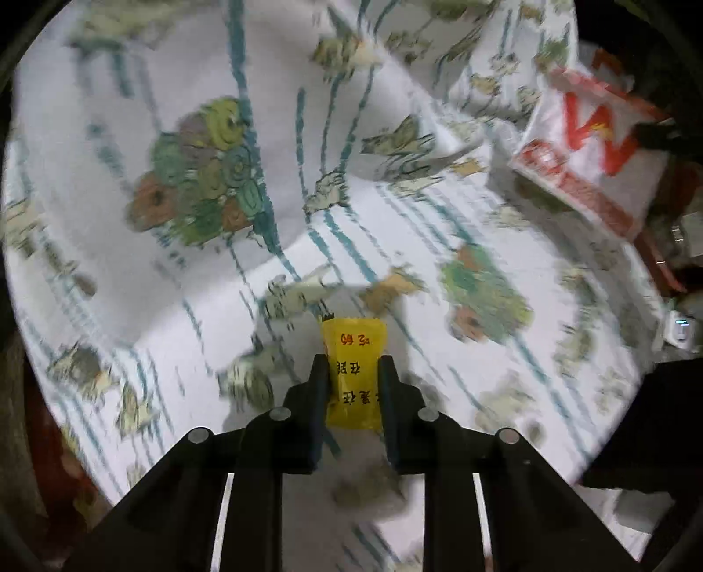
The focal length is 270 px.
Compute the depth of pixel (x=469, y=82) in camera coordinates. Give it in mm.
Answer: Roughly 189 millimeters
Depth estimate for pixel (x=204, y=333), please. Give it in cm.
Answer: Roughly 16.3 centimeters
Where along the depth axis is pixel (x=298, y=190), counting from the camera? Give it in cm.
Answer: Roughly 15.5 centimeters
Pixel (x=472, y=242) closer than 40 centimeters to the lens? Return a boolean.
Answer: True
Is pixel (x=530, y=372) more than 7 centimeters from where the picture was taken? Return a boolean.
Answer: True
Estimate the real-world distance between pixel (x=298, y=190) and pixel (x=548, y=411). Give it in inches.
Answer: Roughly 8.5 inches
